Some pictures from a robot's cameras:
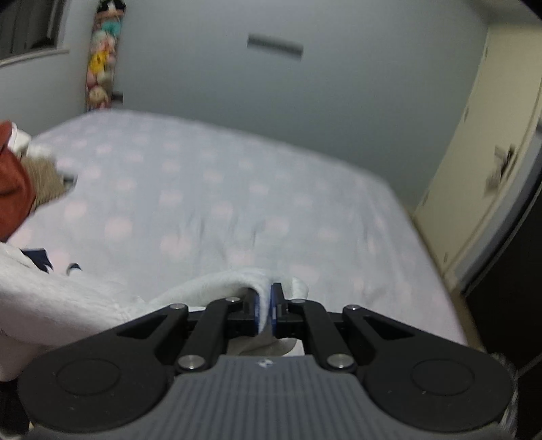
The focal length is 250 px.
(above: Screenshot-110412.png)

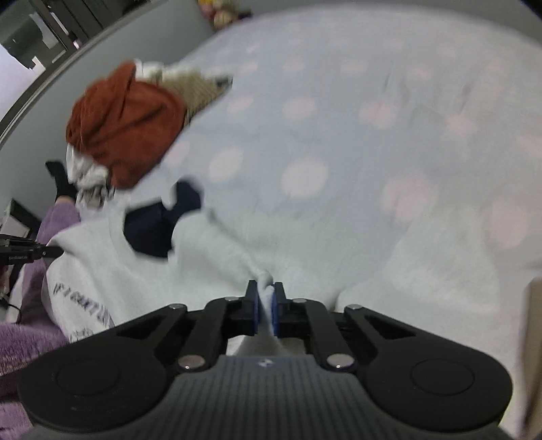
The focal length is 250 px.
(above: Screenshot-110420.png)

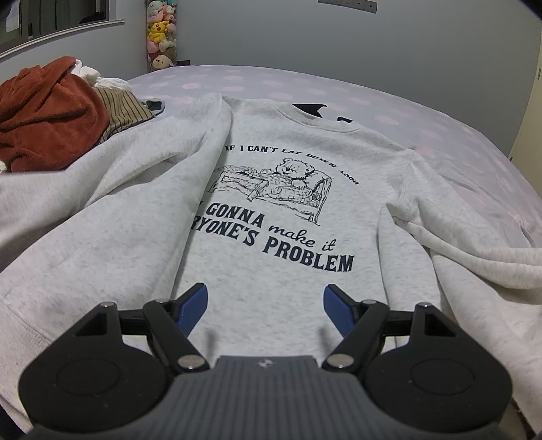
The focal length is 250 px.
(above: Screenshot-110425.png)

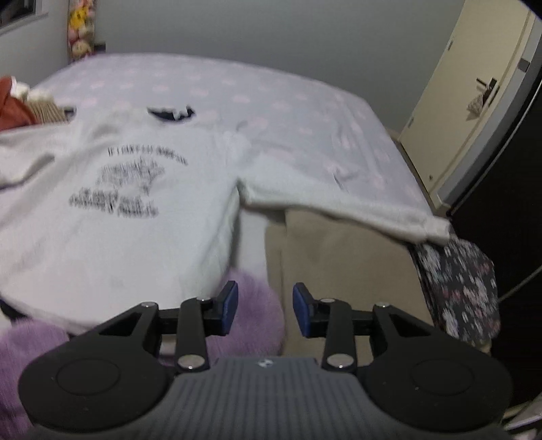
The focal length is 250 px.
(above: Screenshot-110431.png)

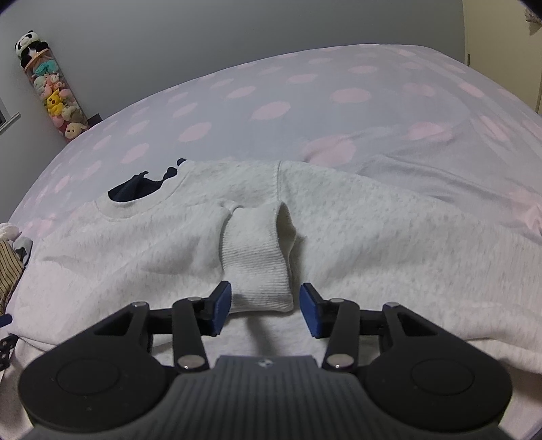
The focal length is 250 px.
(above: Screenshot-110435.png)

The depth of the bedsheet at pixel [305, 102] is 0.4 metres.
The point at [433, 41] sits 1.0 metres from the camera.
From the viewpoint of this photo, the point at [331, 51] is 0.6 metres away.
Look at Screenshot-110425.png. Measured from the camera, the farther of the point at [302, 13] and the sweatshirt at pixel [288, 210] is the point at [302, 13].
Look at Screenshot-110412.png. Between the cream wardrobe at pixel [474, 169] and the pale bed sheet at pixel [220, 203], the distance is 1.7 metres.
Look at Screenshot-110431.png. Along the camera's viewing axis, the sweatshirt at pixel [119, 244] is 0.3 metres out.
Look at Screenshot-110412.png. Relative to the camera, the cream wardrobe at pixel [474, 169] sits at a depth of 1.3 metres.
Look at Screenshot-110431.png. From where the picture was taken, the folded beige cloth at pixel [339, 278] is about 0.4 metres away.
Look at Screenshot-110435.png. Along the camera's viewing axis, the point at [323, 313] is 0.1 metres out.
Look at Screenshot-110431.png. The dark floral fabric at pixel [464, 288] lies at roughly 0.4 metres from the camera.
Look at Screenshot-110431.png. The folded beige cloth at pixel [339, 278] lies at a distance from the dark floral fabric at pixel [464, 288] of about 0.3 metres.
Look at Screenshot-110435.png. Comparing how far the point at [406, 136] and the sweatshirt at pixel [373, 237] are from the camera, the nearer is the sweatshirt at pixel [373, 237].
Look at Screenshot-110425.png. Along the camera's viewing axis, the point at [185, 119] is 0.4 metres out.
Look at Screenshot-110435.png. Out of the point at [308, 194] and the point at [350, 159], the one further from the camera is the point at [350, 159].
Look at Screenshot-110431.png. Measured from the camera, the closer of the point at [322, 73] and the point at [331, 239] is the point at [331, 239].
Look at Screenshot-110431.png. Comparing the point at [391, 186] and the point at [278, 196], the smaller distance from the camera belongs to the point at [278, 196].
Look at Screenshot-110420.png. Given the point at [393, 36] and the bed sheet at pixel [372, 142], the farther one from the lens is the point at [393, 36].
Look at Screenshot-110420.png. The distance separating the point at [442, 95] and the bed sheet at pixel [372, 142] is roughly 0.2 metres.
